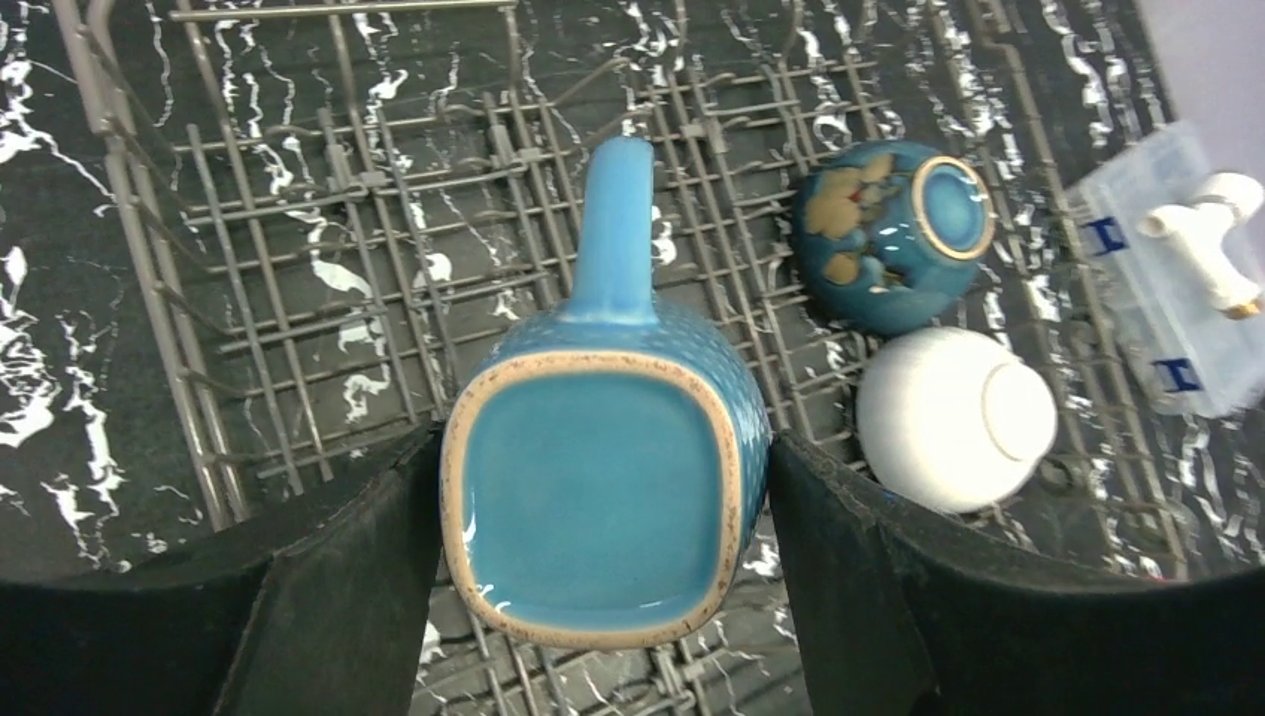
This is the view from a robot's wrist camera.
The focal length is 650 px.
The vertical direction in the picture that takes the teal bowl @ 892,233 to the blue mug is down.
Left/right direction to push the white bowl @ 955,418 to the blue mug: left.
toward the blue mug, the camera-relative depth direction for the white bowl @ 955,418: closer
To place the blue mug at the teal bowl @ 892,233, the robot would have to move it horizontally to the right in the image.
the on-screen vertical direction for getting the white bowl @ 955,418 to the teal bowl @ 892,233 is up
